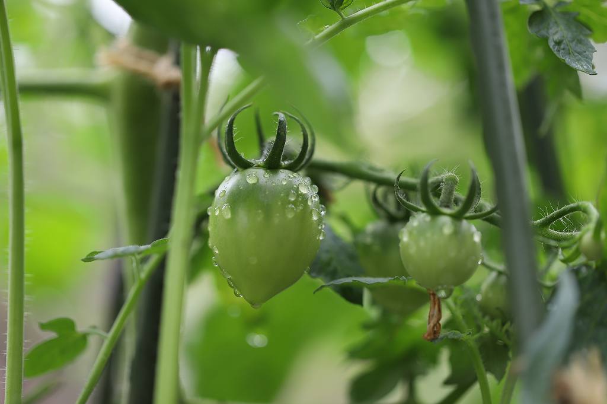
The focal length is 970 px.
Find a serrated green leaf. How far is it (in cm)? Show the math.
Pixel: (363, 281)
Opposite edges: (313, 291), (406, 279)
Span in pixels = √((406 − 313)² + (291 − 279)²) = 94 px
True span ≈ 2.6 cm
Depth = focal length × true span ÷ span in pixels = 970 × 2.6 ÷ 94 = 26.8 cm
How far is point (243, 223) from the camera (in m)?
0.255
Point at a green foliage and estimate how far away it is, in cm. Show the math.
Pixel: (128, 251)
Opposite edges: (81, 259), (168, 245)
Span in pixels = √((168 − 81)² + (259 − 245)²) = 88 px
True span ≈ 2.3 cm
Depth = focal length × true span ÷ span in pixels = 970 × 2.3 ÷ 88 = 25.4 cm
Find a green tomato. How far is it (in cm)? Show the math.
Pixel: (264, 231)
Opposite edges: (251, 304), (276, 170)
Span in pixels = √((276 − 251)² + (304 − 170)²) = 136 px
True span ≈ 3.6 cm
Depth = focal length × true span ÷ span in pixels = 970 × 3.6 ÷ 136 = 25.7 cm
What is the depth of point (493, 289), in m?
0.303
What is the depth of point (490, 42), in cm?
20.5
